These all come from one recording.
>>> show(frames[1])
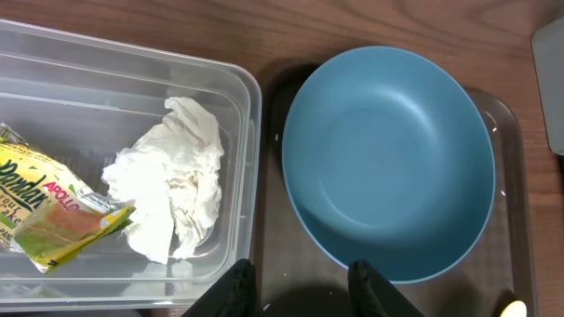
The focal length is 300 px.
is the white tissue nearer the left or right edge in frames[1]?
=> Left
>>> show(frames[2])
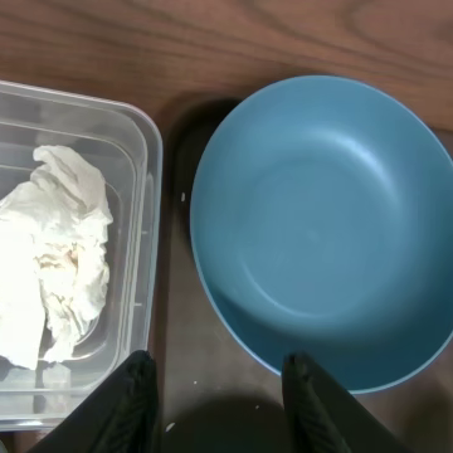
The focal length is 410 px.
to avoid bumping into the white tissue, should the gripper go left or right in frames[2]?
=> Right
